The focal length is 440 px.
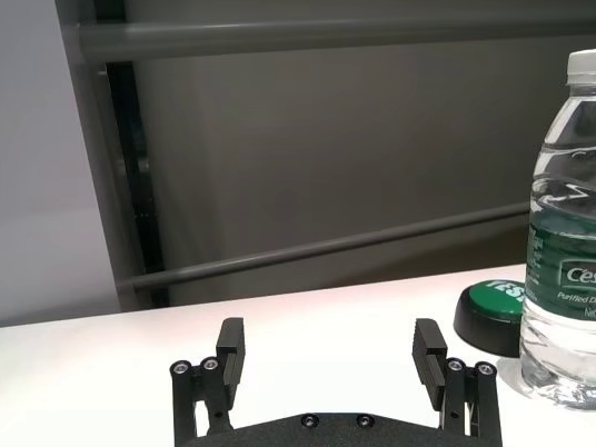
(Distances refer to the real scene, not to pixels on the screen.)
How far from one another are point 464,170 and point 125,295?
29.70 inches

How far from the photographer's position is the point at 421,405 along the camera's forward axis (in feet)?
0.974

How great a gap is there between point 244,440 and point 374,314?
33.5cm

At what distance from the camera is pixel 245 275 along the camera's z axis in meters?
0.916

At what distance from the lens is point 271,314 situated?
0.443 meters

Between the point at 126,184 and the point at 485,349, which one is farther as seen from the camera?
the point at 126,184

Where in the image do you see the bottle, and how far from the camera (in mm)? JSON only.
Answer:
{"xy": [584, 281], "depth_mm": 250}

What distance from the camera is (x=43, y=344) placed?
42.4cm

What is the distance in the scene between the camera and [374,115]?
88.8cm

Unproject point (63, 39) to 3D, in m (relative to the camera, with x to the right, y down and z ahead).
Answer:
(-0.226, -0.178, 0.418)

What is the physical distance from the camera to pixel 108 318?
465 mm

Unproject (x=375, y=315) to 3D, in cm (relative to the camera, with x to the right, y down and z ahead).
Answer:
(7.5, 8.8, 42.1)

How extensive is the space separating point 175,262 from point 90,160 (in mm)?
449

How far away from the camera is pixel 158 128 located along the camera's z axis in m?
0.809

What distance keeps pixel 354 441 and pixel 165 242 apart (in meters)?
0.822

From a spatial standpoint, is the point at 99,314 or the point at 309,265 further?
the point at 309,265

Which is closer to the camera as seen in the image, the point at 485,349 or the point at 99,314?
the point at 485,349

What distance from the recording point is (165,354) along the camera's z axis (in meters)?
0.389
